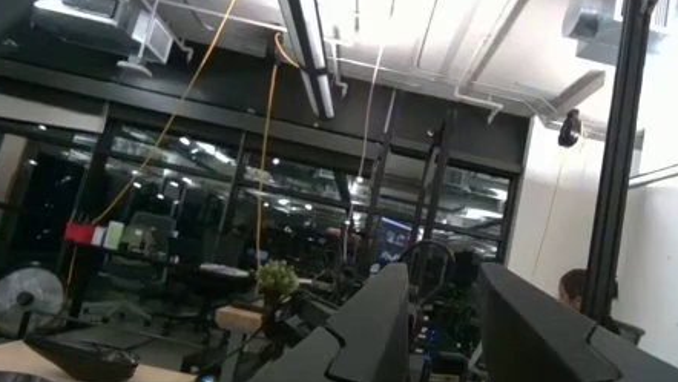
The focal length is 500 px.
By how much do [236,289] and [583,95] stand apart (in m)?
3.142

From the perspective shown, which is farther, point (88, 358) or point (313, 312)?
point (313, 312)

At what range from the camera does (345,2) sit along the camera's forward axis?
135.00 inches

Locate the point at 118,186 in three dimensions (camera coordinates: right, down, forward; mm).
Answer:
(-1986, -38, 4814)

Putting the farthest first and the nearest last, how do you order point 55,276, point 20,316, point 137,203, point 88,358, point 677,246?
point 137,203 > point 55,276 > point 20,316 > point 677,246 > point 88,358

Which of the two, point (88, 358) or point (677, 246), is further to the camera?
point (677, 246)

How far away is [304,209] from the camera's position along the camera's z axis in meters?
4.630

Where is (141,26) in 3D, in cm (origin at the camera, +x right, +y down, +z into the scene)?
(-152.0, -128.1, 412.0)

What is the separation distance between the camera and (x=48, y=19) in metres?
4.225

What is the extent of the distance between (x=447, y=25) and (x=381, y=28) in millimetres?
509

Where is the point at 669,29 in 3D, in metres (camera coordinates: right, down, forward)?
(1.697, -0.832, 2.369)

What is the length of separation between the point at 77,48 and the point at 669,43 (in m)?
4.851

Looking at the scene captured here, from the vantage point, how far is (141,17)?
4.101m

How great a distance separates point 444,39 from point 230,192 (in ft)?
7.741

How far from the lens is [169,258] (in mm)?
4372

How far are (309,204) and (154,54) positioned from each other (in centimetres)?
184.9

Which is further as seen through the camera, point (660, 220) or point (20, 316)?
point (20, 316)

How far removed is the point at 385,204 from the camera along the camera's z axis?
4448mm

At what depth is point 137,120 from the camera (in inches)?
192.05

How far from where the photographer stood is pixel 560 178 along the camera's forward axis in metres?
4.099

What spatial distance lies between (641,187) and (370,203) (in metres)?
2.139

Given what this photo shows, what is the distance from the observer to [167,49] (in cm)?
461.8

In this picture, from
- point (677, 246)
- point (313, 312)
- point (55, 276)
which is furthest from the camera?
point (55, 276)
